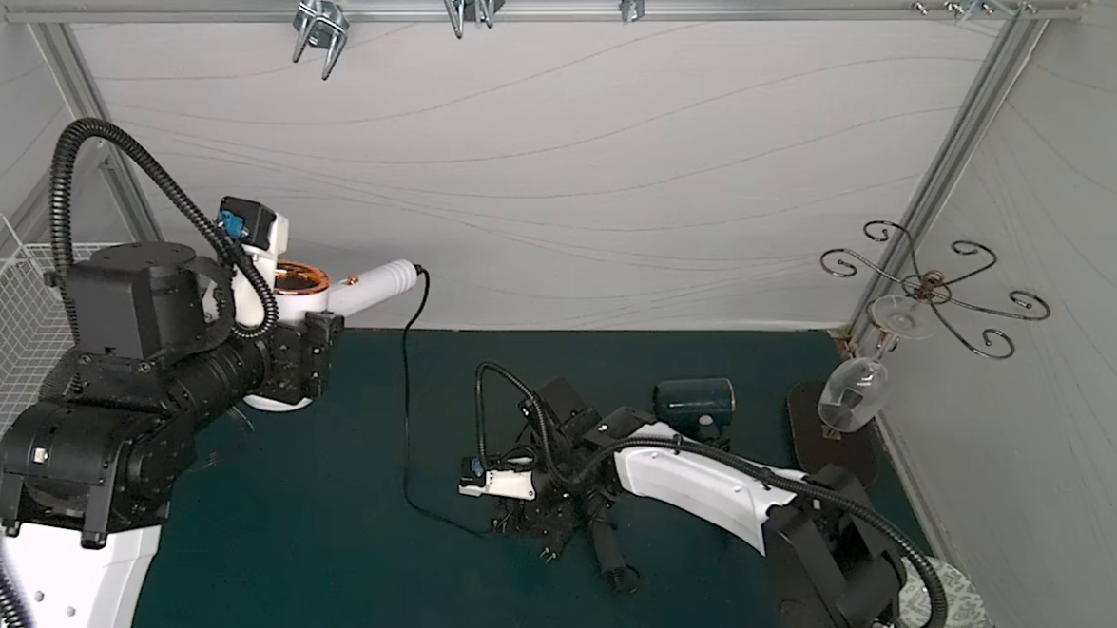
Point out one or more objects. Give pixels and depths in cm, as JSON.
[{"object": "grey dryer black cord", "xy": [551, 555], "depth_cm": 95.5}, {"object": "grey hair dryer", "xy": [598, 498], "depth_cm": 97.7}, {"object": "green hair dryer", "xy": [717, 395], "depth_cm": 106.5}, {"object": "aluminium top rail", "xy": [1068, 1], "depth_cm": 80.4}, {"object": "black ornate jewelry stand", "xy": [921, 306], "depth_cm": 85.2}]
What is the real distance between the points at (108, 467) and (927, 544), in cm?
103.4
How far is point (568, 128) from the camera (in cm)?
98.1
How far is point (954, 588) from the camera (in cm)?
89.2
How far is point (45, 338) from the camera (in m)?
0.79
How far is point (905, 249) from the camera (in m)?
1.10
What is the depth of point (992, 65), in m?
0.90
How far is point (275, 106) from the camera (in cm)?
94.0
